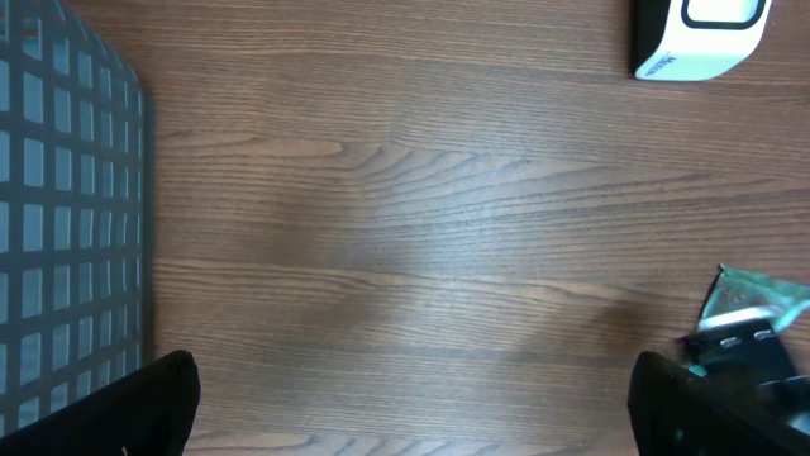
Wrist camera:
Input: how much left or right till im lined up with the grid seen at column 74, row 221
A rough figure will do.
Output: Left by 21 cm
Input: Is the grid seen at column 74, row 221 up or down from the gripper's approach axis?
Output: Down
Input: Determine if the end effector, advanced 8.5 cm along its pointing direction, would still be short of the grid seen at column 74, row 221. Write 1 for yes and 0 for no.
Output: 1
